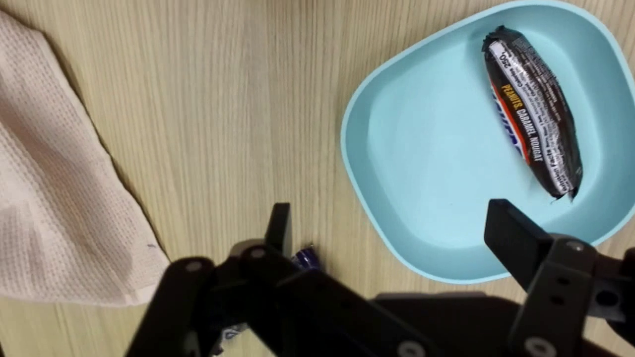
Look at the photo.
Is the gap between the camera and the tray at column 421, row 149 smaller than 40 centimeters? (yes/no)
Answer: Yes.
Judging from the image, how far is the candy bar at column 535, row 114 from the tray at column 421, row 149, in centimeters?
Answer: About 8.0 centimeters.
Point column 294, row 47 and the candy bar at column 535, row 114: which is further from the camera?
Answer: Point column 294, row 47.
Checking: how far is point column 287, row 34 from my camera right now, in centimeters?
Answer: About 27.3 centimeters.
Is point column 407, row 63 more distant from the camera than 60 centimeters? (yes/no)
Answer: No.
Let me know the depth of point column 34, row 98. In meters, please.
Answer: About 0.312 meters.
